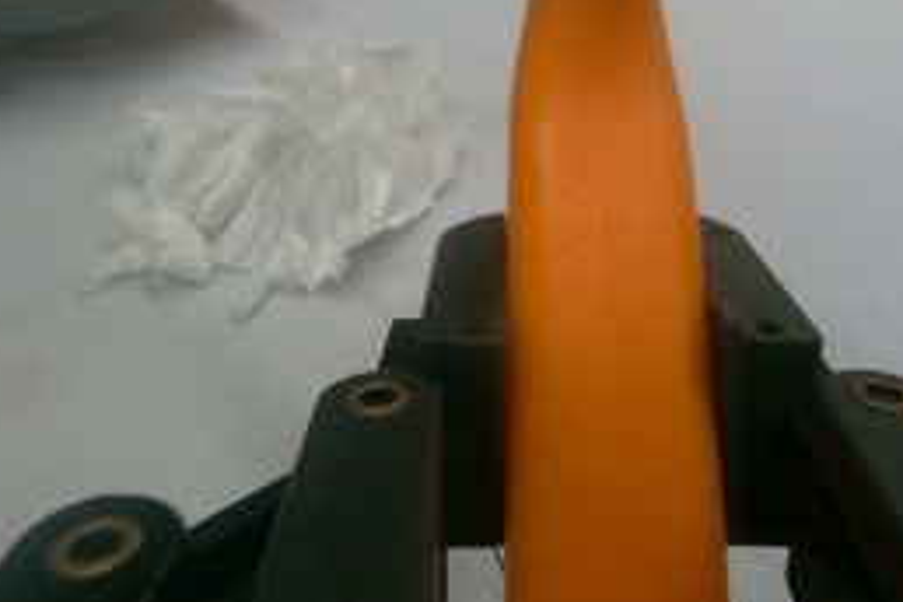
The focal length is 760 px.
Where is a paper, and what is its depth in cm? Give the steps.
Pixel: (299, 162)
Opposite edges: (134, 232), (452, 126)
Size in the image = √((452 - 134)² + (232 - 126)²) = 335 px
Actual size ≈ 12.7 cm
Depth = focal length × actual size / size in the image = 760 × 12.7 / 335 = 28.8 cm
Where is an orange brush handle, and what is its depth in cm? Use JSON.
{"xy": [617, 589], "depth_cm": 7.2}
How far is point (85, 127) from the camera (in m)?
0.356
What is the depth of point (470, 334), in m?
0.078
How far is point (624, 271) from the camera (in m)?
0.085
